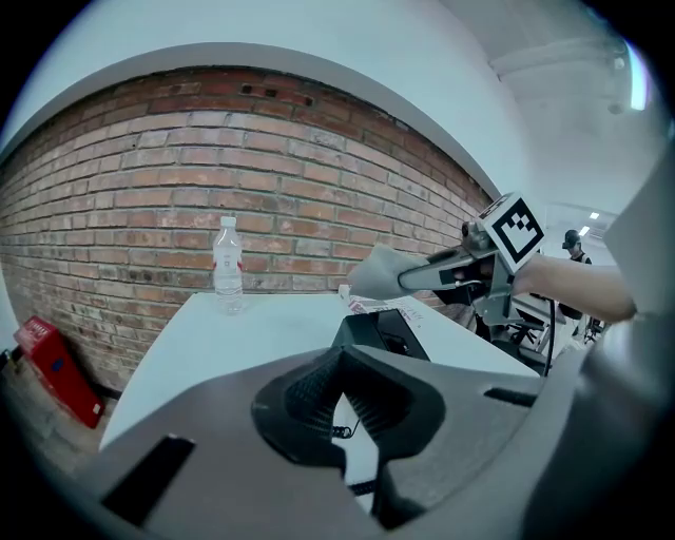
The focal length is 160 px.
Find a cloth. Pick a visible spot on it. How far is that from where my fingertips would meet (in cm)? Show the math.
Where the fingertips would meet: at (350, 342), depth ≈ 11.0 cm
Cloth: at (373, 278), depth ≈ 23.7 cm
Forward = object depth − fingertip depth = 23.7 − 11.0 = 12.7 cm
Right of the fingertips ≈ 4.4 cm
Down from the fingertips ≈ -3.9 cm
Total distance = √(forward² + right² + down²) = √(12.7² + 4.4² + (-3.9)²) = 14.0 cm
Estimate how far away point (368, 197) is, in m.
0.528
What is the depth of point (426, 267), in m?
0.198
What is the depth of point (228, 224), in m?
0.294
